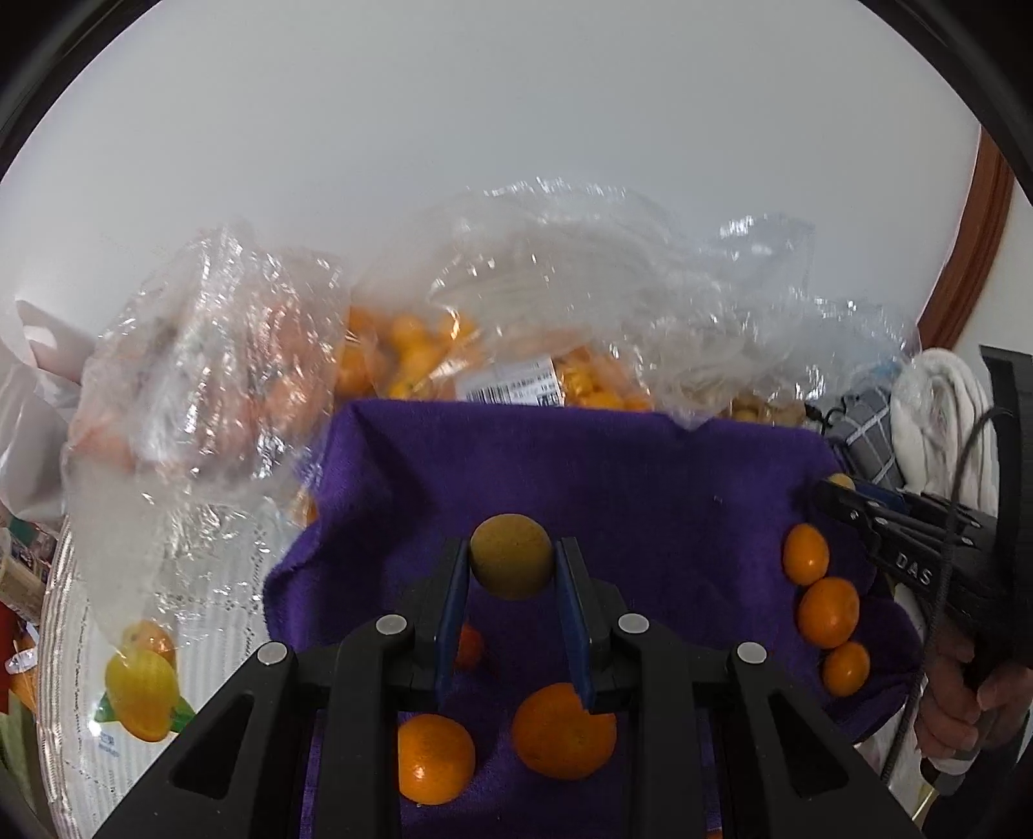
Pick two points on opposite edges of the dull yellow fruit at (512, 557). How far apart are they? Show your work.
Real size: about 2.7 cm
Edge pixels: (507, 513), (518, 599)
Apparent size = sqrt((518 - 507)^2 + (599 - 513)^2) = 87 px
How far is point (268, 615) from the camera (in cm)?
12.3
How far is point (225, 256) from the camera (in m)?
0.15
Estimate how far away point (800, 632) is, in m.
0.17
